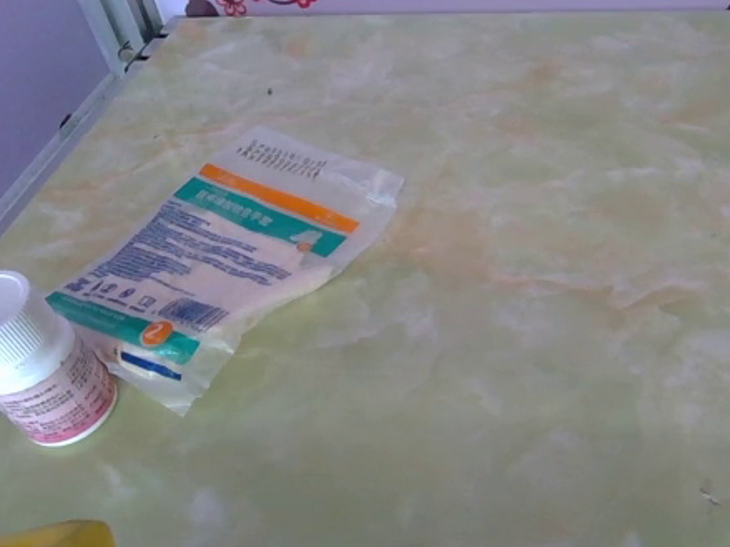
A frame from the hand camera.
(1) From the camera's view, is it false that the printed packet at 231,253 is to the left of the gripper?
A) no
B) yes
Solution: A) no
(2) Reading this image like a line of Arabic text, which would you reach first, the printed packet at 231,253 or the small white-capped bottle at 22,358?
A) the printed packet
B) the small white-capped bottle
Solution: A) the printed packet
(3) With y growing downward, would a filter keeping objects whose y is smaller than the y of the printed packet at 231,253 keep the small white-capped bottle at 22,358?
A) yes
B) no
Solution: B) no
